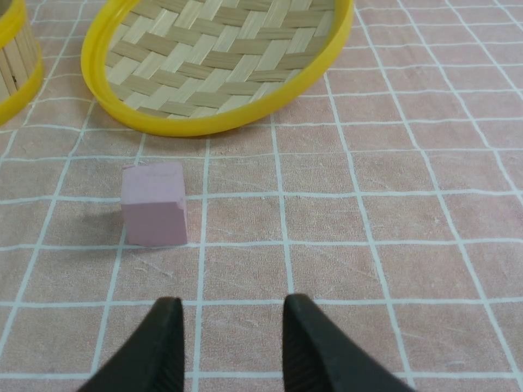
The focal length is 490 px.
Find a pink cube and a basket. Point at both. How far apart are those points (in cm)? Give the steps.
Pink cube: at (153, 189), depth ≈ 26.8 cm
Basket: at (196, 64), depth ≈ 41.3 cm
Gap in the image plane ≈ 11.1 cm
Depth gap = 41.3 - 26.8 = 14.5 cm
Distance = √(gap in the image plane² + depth gap²) = √(11.1² + 14.5²) = 18.3 cm
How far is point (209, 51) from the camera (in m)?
0.42
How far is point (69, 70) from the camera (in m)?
0.44
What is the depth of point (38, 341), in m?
0.24
